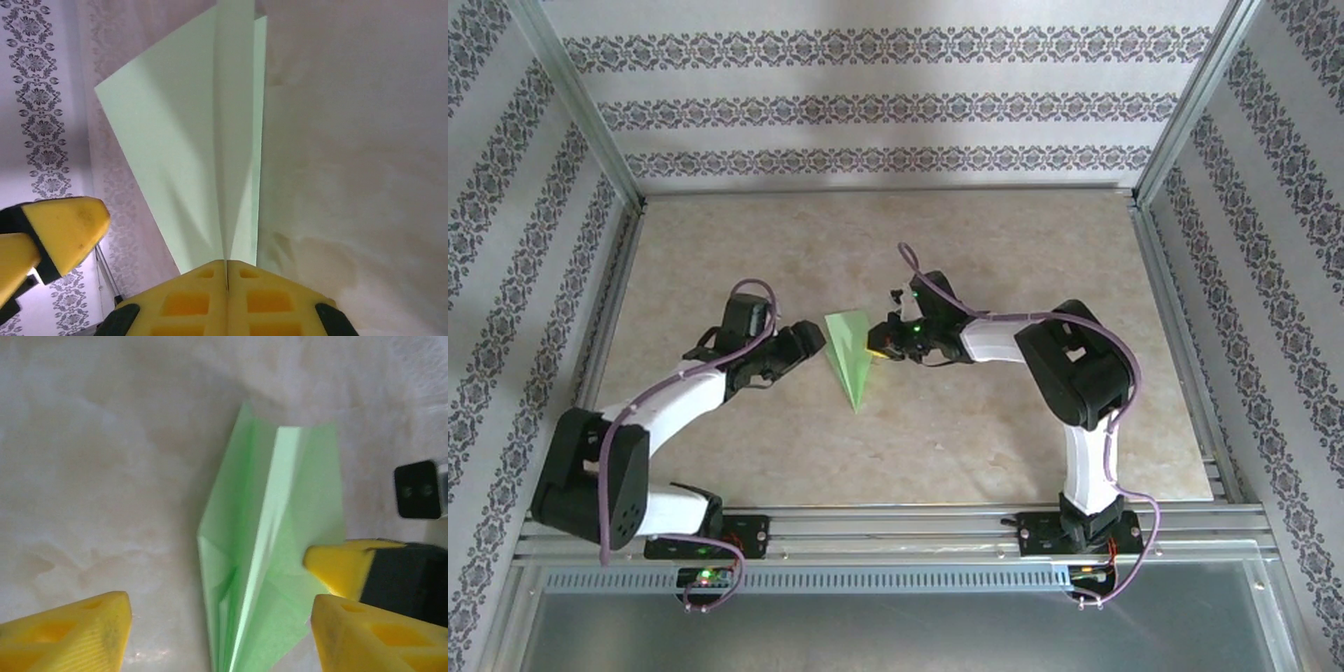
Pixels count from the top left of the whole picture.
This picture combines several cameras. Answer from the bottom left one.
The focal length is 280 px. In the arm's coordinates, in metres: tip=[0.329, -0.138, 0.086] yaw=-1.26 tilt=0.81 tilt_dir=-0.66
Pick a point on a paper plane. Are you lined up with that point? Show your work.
Paper plane: at (266, 546)
Spot straight below the gripper: (134, 566)
Offset right in the picture ~ 0.076 m
Offset up in the picture ~ 0.006 m
Picture right, in the arm's axes = (cos(yaw), sin(yaw)) = (cos(-1.26), sin(-1.26)) = (0.306, -0.952)
Picture up, in the arm's axes = (-sin(yaw), cos(yaw)) = (0.952, 0.306)
Move = offset right * picture right + offset up * picture up = 0.076 * (0.306, -0.952) + 0.006 * (0.952, 0.306) = (0.029, -0.071) m
Goal = tip + move = (0.329, -0.138) + (0.029, -0.071) = (0.358, -0.209) m
Length of the move = sqrt(0.029**2 + (-0.071)**2) = 0.077 m
Lined up (within 0.02 m)? 0.077 >= 0.02, so no
